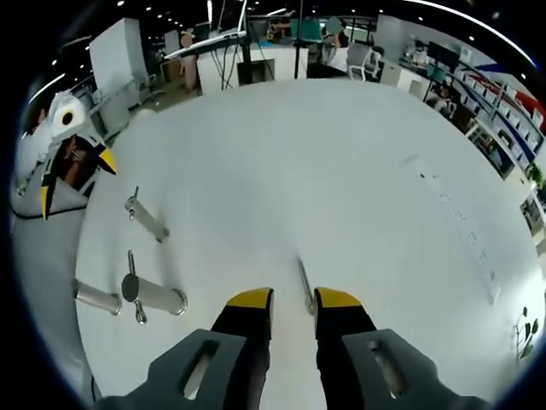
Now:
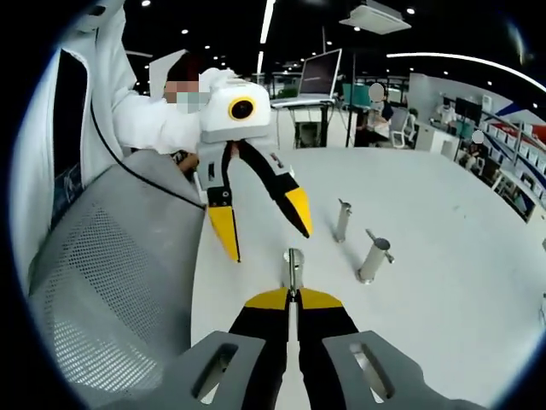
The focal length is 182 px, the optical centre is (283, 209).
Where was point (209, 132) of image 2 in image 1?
moved
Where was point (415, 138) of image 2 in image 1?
[380, 75]
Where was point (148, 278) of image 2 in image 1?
out of view
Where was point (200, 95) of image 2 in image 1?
moved
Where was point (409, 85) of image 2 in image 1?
[377, 26]
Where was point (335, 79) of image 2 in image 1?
[244, 9]
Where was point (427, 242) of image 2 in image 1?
[322, 233]
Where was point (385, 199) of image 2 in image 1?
[268, 151]
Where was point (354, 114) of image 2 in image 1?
[304, 48]
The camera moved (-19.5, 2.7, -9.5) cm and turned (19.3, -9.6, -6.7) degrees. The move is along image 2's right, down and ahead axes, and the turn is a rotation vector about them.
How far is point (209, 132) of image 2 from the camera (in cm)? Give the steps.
Same point in image 1: it moved, so can't triangulate
Estimated depth ~ 16.3 cm
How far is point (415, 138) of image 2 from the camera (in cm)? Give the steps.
Same point in image 1: (380, 75)
Lens distortion: too large to triangulate
Estimated depth ~ 255.7 cm
